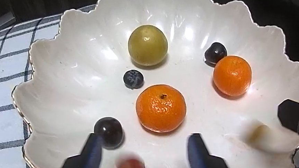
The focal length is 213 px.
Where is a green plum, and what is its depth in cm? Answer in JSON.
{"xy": [148, 45], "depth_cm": 23.9}
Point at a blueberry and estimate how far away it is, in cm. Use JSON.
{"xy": [133, 78], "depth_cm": 23.6}
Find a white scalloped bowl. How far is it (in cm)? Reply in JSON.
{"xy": [64, 71], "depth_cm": 23.0}
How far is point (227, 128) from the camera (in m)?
0.21
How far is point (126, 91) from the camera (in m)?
0.24
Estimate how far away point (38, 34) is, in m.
0.33
